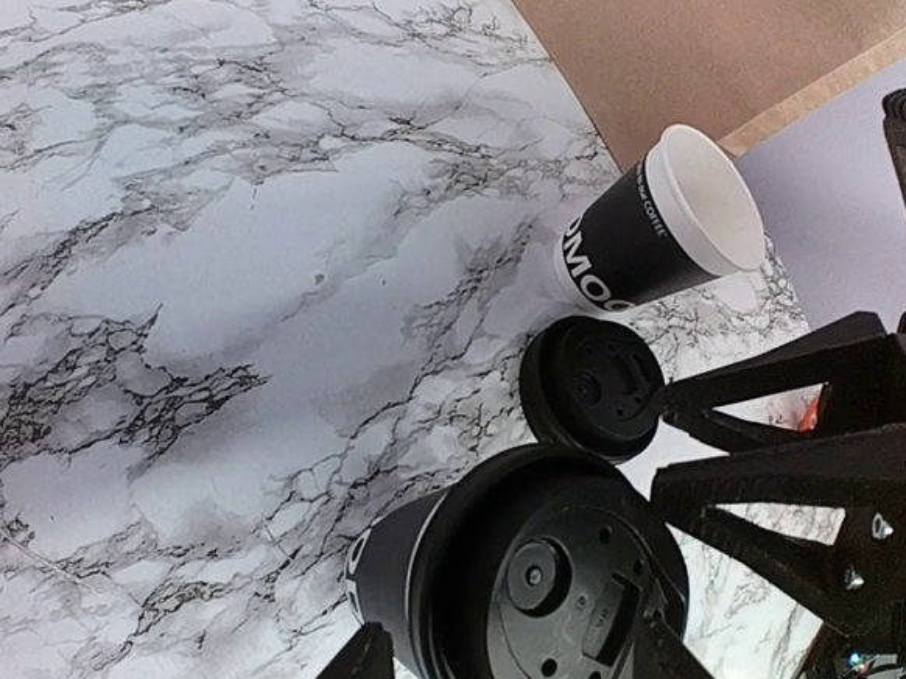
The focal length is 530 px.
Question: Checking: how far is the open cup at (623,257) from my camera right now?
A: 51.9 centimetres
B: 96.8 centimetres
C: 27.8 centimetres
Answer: C

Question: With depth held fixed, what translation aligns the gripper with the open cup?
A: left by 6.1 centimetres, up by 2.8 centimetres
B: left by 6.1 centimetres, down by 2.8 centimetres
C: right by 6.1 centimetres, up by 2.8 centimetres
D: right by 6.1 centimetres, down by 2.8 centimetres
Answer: C

